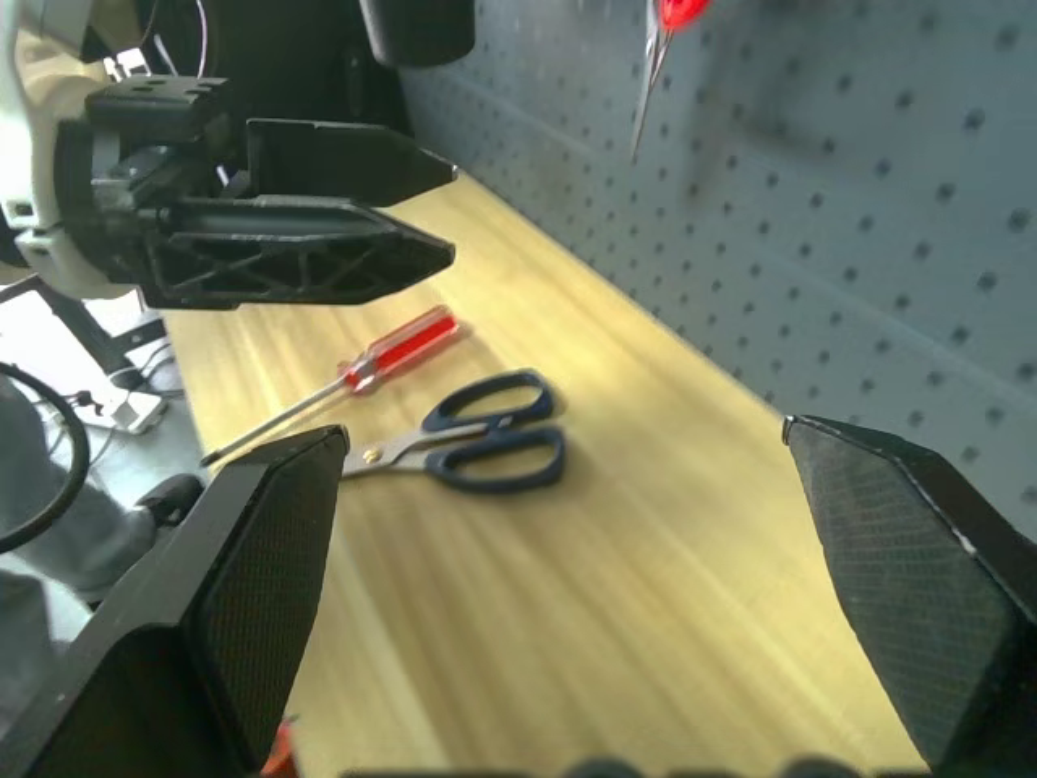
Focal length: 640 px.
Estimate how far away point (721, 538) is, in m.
0.28
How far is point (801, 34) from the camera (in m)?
0.23
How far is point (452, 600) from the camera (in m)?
0.27
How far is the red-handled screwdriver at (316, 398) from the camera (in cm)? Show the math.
Physical span ≈ 17.1 cm
Edges: (205, 466), (454, 316)
Span in the image = √((454 − 205)² + (466 − 316)²) = 291 px
Depth = focal length × physical span ÷ span in the image = 640 × 17.1 ÷ 291 = 37.6 cm
